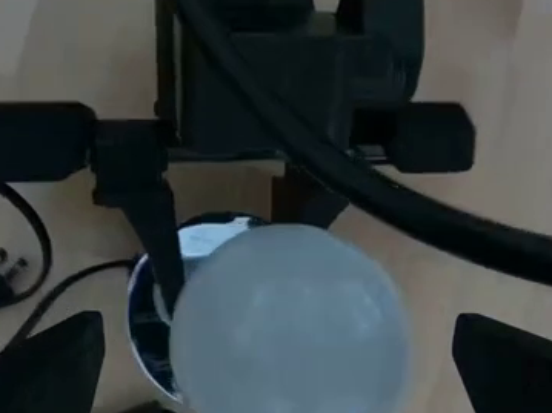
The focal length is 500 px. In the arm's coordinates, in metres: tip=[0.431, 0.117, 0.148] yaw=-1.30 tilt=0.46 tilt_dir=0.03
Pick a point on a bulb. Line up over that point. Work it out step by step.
Bulb: at (288, 341)
Spot straight below the gripper: (266, 323)
Error right in the picture ≈ 0.005 m
Error up in the picture ≈ -0.004 m
Picture right, in the arm's axes = (cos(yaw), sin(yaw)) = (cos(-1.30), sin(-1.30)) = (0.267, -0.964)
Picture up, in the arm's axes = (-sin(yaw), cos(yaw)) = (0.964, 0.267)
Move = error right × picture right + error up × picture up = 0.005 × (0.267, -0.964) + (-0.004) × (0.964, 0.267) = (-0.003, -0.006) m
Goal = tip + move = (0.431, 0.117) + (-0.003, -0.006) = (0.428, 0.111) m
Length of the move = √((-0.003)² + (-0.006)²) = 0.007 m
Lined up before the move (within 0.02 m)? 0.007 < 0.02, so yes
